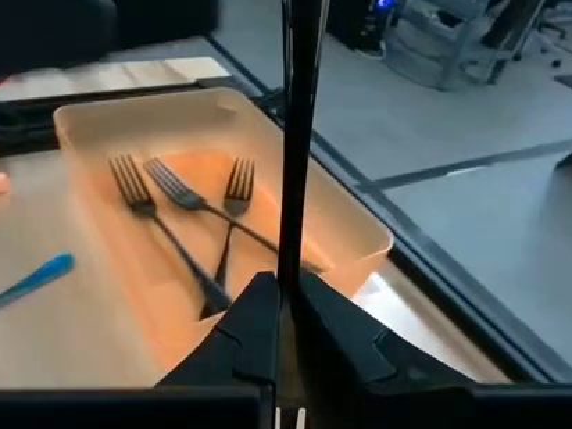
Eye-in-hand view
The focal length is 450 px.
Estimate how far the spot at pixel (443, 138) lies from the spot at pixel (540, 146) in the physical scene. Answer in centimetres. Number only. 68
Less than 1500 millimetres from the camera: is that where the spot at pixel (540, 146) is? nope
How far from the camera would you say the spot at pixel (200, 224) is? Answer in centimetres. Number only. 41
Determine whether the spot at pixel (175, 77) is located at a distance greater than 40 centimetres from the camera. yep
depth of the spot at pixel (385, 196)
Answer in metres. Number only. 2.14
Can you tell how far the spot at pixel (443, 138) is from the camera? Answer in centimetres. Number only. 272
